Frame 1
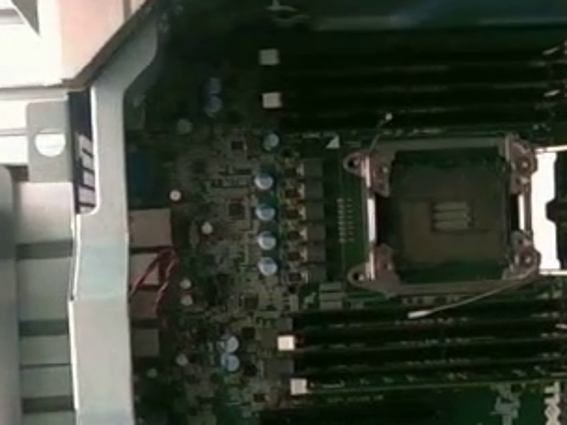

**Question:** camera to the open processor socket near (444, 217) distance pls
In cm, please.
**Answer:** ~37.1 centimetres

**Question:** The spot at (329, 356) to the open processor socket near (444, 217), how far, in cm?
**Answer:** ~8.9 centimetres

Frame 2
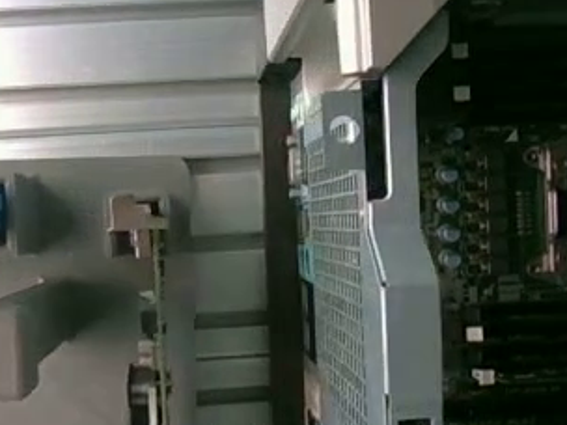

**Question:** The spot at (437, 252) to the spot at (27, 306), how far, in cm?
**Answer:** ~20.8 centimetres

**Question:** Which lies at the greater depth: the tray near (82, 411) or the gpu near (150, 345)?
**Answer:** the tray

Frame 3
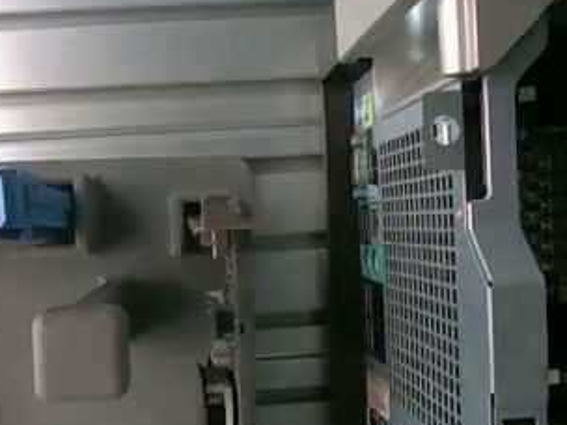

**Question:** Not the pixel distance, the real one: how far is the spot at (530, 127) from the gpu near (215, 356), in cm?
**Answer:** ~19.5 centimetres

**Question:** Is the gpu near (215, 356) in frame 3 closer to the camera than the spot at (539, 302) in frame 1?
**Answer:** yes

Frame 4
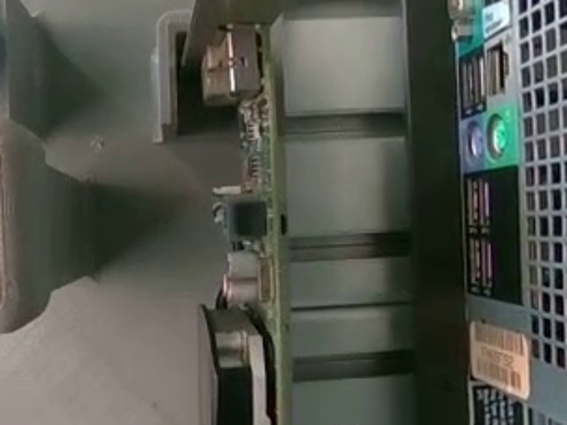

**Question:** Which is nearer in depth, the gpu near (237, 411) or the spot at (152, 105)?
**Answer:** the gpu near (237, 411)

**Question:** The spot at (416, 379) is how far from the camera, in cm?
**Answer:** ~23.5 centimetres

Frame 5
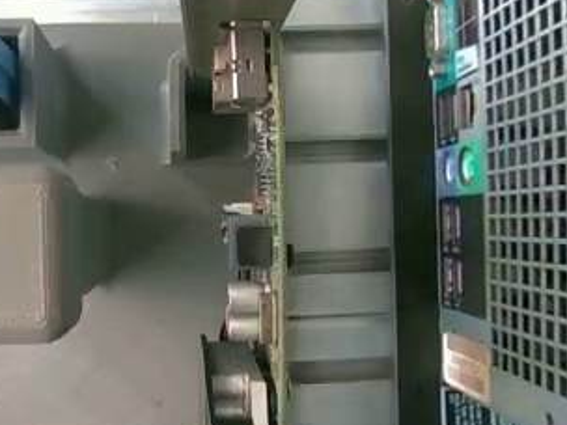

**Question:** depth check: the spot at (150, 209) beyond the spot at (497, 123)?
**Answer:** yes

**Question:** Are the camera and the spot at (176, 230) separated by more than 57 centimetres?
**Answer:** no

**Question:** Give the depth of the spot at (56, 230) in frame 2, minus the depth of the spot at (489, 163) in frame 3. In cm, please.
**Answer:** 12.8 centimetres

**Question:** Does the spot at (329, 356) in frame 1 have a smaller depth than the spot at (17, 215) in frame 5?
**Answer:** no

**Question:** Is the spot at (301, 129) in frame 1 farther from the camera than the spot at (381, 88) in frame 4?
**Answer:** yes

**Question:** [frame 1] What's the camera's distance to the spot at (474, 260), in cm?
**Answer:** ~37.2 centimetres

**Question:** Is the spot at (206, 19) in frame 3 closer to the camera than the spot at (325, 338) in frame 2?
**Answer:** no

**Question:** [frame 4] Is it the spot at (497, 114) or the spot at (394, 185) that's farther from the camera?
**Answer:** the spot at (394, 185)

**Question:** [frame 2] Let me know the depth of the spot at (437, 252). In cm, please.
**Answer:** ~37.0 centimetres

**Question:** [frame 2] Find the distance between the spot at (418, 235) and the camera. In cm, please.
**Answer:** ~22.7 centimetres

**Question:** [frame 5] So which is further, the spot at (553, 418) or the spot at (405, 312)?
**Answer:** the spot at (405, 312)

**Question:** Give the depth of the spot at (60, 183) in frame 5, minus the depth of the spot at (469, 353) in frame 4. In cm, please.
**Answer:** -11.0 centimetres

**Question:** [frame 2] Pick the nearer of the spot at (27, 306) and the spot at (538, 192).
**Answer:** the spot at (27, 306)

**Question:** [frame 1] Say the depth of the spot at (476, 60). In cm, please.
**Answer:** ~37.3 centimetres

